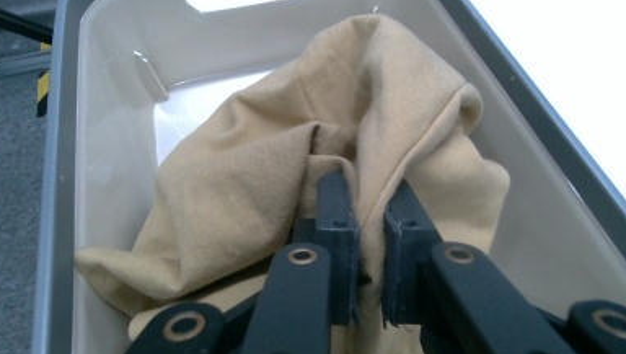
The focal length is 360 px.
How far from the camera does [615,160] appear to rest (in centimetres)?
23.5

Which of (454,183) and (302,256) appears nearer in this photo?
(302,256)

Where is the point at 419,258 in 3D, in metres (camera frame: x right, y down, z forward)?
(0.024, 0.018, 0.078)

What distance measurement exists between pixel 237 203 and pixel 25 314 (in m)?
0.92

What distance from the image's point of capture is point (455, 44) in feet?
0.61

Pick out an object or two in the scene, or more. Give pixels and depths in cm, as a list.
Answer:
- tan cloth (302, 170): 11.3 cm
- bin wall (106, 165): 16.1 cm

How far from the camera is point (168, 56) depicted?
239 millimetres

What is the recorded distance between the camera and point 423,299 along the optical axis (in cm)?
7.7

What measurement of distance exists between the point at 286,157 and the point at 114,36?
16.0 centimetres

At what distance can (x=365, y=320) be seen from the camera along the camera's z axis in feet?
0.28

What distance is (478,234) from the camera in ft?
0.38

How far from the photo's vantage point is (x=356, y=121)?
0.13 meters

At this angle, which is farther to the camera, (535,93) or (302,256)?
(535,93)

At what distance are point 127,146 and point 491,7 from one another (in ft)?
1.04

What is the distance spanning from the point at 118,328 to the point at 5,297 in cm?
92.3

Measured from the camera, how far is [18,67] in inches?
43.46

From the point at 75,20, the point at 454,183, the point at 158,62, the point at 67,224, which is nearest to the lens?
the point at 454,183

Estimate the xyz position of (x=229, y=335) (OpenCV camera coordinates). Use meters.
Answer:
(-0.015, 0.028, 0.063)
